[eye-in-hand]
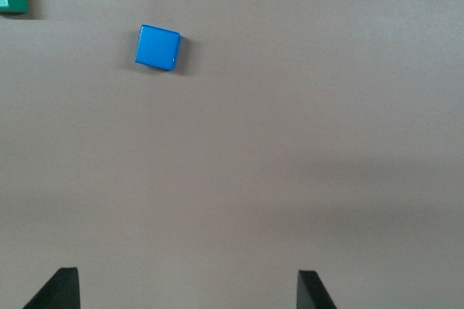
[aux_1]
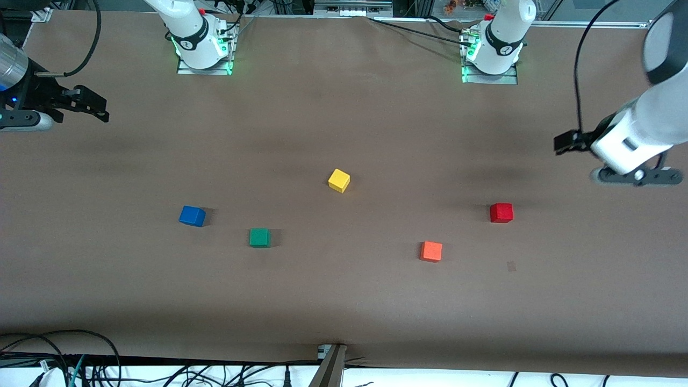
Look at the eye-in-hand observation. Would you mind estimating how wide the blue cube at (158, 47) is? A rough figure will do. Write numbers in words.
Five centimetres.
